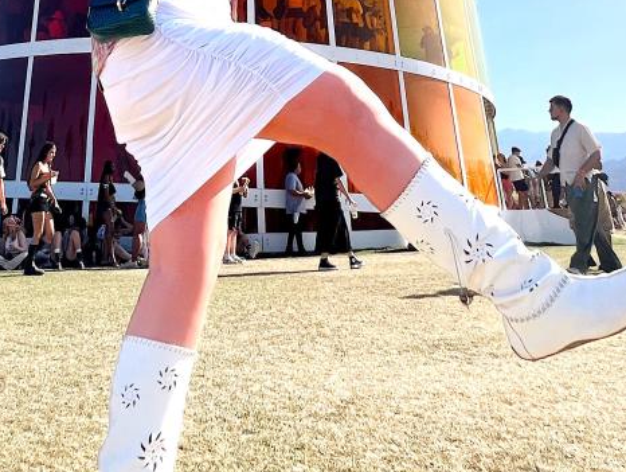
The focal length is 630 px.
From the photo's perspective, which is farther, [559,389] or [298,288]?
[298,288]

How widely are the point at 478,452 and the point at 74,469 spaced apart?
1154mm

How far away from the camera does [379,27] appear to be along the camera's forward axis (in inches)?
561

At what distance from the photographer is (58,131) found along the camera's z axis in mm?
12076

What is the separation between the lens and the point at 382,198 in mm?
1253

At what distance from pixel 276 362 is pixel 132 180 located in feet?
28.3

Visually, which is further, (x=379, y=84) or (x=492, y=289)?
(x=379, y=84)

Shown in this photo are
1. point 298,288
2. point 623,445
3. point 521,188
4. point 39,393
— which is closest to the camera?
point 623,445

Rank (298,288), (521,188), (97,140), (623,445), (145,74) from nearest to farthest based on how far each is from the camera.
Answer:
(145,74) < (623,445) < (298,288) < (97,140) < (521,188)

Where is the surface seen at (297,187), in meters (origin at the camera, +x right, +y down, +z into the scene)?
(-0.33, -0.94, 11.91)

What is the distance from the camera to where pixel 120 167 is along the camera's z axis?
12105mm

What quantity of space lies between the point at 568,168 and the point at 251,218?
6.54 m

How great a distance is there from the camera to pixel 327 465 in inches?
72.9

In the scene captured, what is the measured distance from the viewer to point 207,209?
1290 mm

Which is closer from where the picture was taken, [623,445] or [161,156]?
[161,156]

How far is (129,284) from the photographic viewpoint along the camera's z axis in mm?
6756

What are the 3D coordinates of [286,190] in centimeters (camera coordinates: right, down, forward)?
(-53, -90, 1201)

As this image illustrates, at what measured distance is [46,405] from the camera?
7.76 ft

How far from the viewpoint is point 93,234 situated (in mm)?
11088

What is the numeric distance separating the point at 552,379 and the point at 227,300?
305cm

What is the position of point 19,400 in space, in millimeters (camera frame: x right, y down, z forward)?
(-1157, 641, 2415)

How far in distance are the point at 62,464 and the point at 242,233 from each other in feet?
34.1

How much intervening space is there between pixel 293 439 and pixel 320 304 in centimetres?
305
